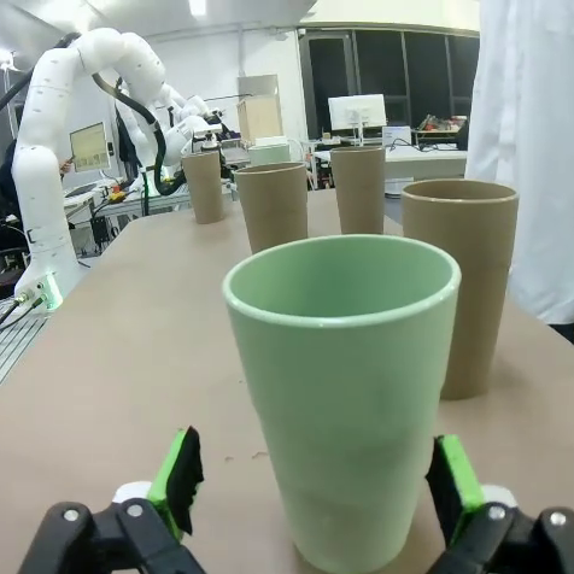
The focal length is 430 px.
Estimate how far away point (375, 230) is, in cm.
66.4
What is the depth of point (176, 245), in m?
0.84
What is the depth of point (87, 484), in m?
0.28
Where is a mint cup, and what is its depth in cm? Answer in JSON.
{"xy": [311, 326], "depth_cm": 12.5}
